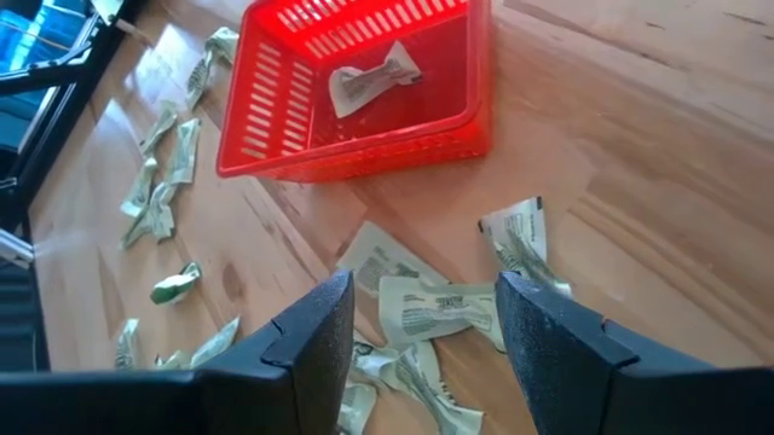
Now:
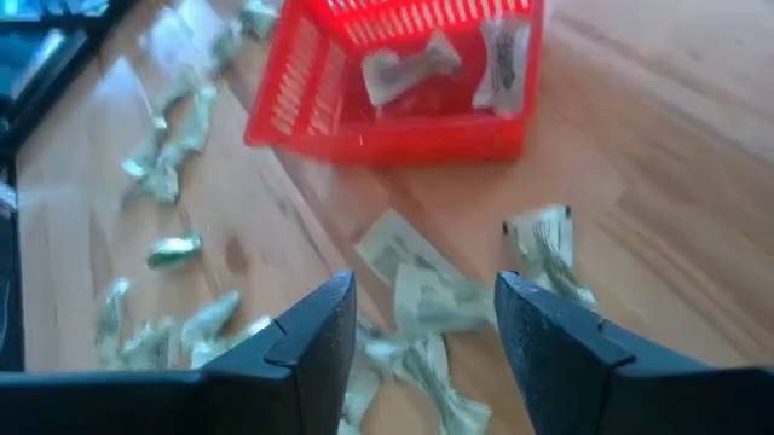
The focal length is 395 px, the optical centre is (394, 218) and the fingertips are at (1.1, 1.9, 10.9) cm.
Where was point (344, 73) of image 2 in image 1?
[311, 89]
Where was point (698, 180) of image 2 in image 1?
[665, 154]
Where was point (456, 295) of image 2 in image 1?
[439, 300]
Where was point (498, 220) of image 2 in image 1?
[473, 219]
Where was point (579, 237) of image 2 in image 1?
[552, 227]
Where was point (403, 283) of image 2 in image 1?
[386, 295]
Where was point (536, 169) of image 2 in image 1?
[504, 162]
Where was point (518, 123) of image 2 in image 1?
[471, 120]
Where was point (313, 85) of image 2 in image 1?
[281, 106]
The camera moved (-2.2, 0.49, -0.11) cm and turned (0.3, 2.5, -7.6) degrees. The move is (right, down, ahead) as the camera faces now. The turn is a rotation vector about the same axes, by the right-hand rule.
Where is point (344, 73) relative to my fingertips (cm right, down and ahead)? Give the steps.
Same point in image 1: (311, 89)
Lens distortion: small
With the camera's turn undone = (311, 89) rotated by (-0.3, -2.5, 7.6) degrees = (311, 79)
Shift in x = 311 - 344 = -33 px
Pixels from centre = 311 - 394 = -83 px
Depth = (focal length * move right - pixels from centre * move ahead) / shift = (395 * (-2.2) - (-83) * (-0.11)) / (-33) = (-869 - 9.13) / (-33) = -878.13 / (-33) = 26.6 cm
Right of the camera = (x - centre x) * depth / focal length = (344 - 394) * 26.6 / 395 = -3.4 cm
Down from the camera = (y - centre y) * depth / focal length = (73 - 218) * 26.6 / 395 = -9.8 cm
Offset = (right, down, depth) - fingertips = (-3.4, -9.8, 26.6) - (1.1, 1.9, 10.9) = (-4.5, -11.7, 15.7) cm
Between the fingers? no
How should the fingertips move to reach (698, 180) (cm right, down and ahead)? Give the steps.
Same point in image 1: (665, 154)
Lens distortion: small
With the camera's turn undone = (665, 154) rotated by (-0.3, -2.5, 7.6) degrees = (646, 192)
Shift in x = 646 - 698 = -52 px
Pixels from centre = 646 - 394 = 252 px
Depth = (focal length * move right - pixels from centre * move ahead) / shift = (395 * (-2.2) - 252 * (-0.11)) / (-52) = (-869 - (-27.72)) / (-52) = -841.28 / (-52) = 16.2 cm
Right of the camera: about 12.7 cm
Down from the camera: about -1.6 cm
Offset = (right, down, depth) - fingertips = (12.7, -1.6, 16.2) - (1.1, 1.9, 10.9) = (11.6, -3.5, 5.3) cm
Between the fingers? no
